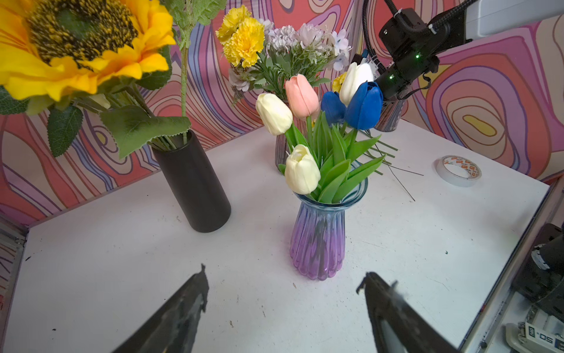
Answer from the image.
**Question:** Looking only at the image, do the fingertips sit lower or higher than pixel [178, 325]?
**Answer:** Higher

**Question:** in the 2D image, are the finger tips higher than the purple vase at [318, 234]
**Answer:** No

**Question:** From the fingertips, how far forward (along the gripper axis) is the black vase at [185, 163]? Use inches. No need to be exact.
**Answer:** 10 inches

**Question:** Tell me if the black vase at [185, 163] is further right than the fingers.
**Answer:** No

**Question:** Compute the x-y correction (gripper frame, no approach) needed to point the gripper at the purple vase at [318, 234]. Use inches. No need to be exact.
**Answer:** 2 inches to the right and 5 inches down

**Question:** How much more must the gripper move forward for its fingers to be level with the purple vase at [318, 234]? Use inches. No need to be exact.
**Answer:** 6 inches

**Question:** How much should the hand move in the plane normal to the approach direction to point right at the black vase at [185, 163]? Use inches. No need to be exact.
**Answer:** 7 inches to the left and 2 inches down

